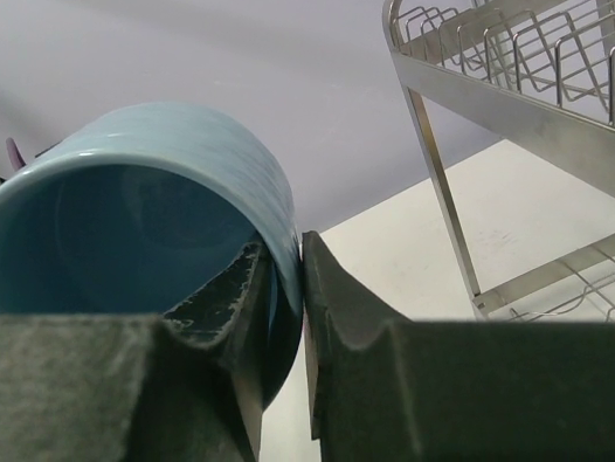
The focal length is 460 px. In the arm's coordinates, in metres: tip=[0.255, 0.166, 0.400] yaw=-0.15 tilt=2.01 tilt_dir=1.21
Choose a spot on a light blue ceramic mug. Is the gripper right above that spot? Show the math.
Light blue ceramic mug: at (129, 215)
Spot straight below the gripper: (286, 238)
Offset right in the image ≈ -0.059 m
Offset up in the image ≈ 0.030 m
Image right, in the arm's axes = (cos(yaw), sin(yaw)) = (cos(-0.15), sin(-0.15)) = (0.989, -0.149)
Image up, in the arm's axes = (-sin(yaw), cos(yaw)) = (0.149, 0.989)
Move = offset right * image right + offset up * image up = -0.059 * (0.989, -0.149) + 0.030 * (0.149, 0.989) = (-0.054, 0.038) m
Target = tip + move = (0.255, 0.166) + (-0.054, 0.038) = (0.201, 0.204) m
Distance to move = sqrt((-0.054)^2 + 0.038^2) = 0.066 m
Lined up (within 0.02 m)? 0.066 >= 0.02, so no
